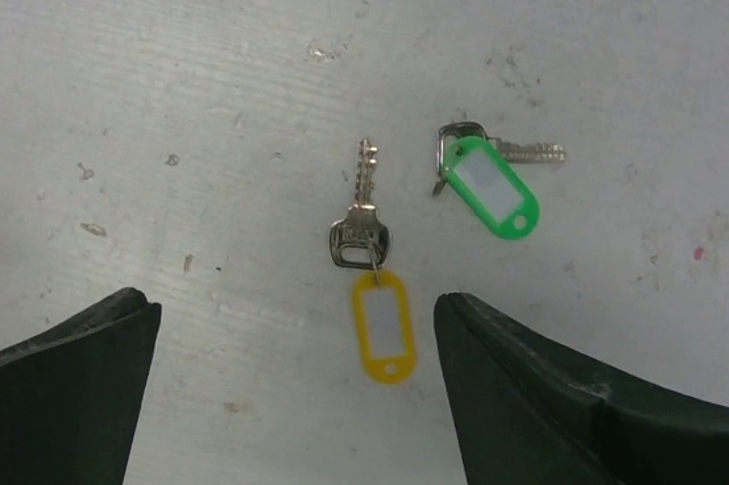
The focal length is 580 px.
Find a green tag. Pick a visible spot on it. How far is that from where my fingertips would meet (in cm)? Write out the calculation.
Where the fingertips would meet: pixel (292, 294), depth ≈ 14.9 cm
Green tag: pixel (492, 191), depth ≈ 23.0 cm
Ahead = object depth - fingertip depth = 23.0 - 14.9 = 8.1 cm
Right of the fingertips ≈ 7.9 cm
Down from the fingertips ≈ -3.1 cm
Total distance = sqrt(ahead^2 + right^2 + down^2) = sqrt(8.1^2 + 7.9^2 + (-3.1)^2) = 11.7 cm
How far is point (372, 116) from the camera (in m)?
0.233
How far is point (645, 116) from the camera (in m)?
0.230
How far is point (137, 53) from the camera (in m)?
0.234
